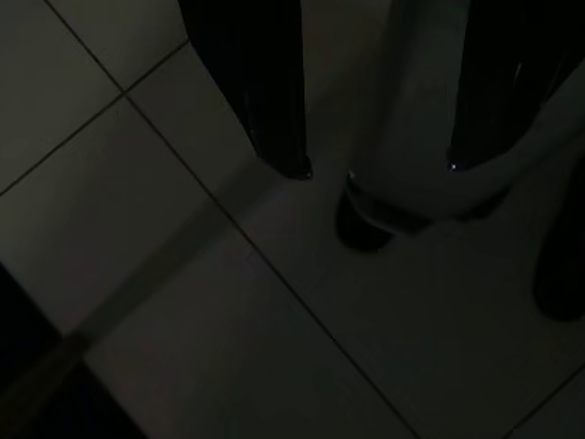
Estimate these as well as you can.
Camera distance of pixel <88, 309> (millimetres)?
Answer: Approximately 689mm.
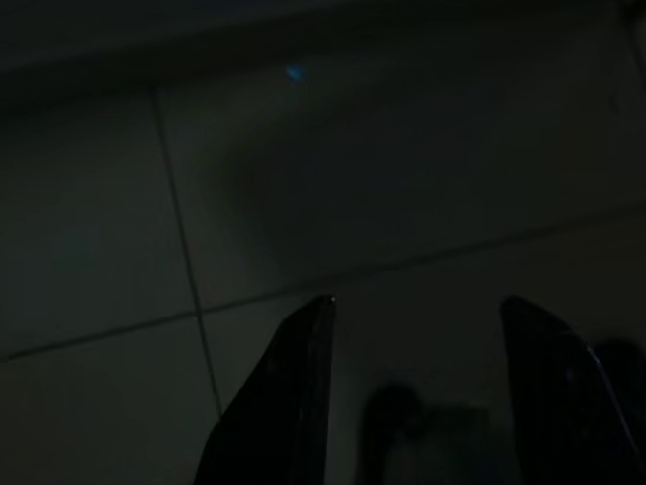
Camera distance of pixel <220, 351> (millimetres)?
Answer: Approximately 632mm.
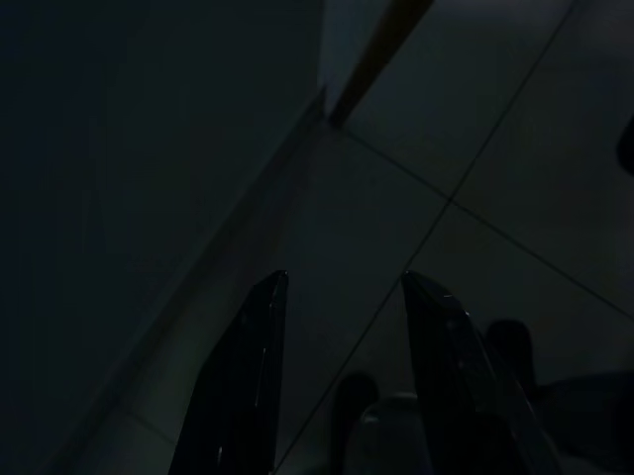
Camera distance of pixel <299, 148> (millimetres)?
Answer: Approximately 732mm.
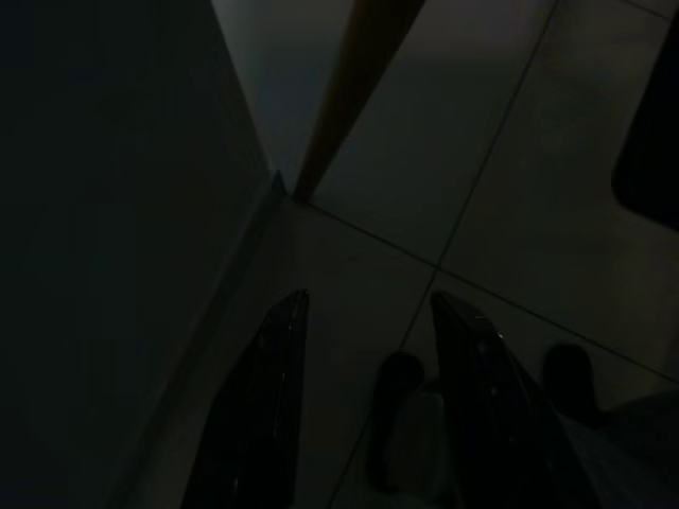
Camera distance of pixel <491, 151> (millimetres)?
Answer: Approximately 732mm.
